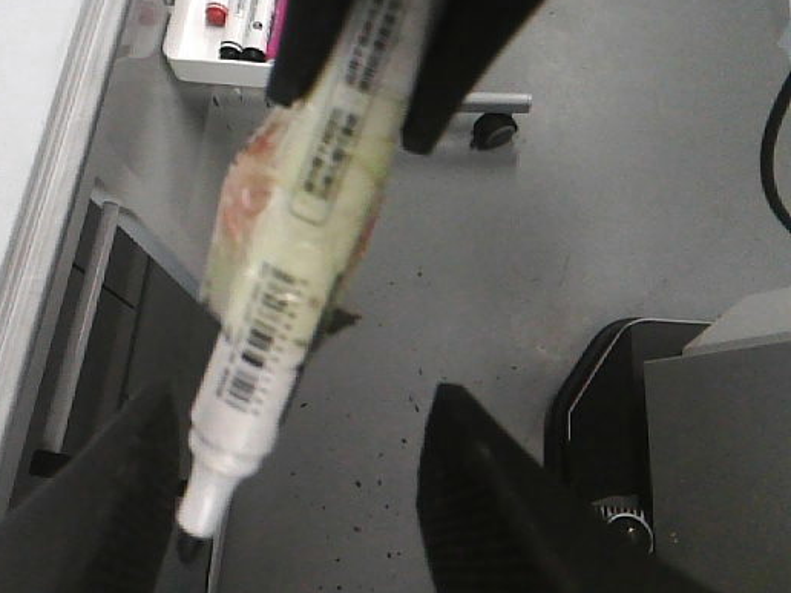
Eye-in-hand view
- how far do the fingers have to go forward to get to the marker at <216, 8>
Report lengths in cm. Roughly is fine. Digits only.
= 42
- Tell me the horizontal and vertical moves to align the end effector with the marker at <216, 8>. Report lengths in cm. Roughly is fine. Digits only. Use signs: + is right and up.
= (-5, 3)
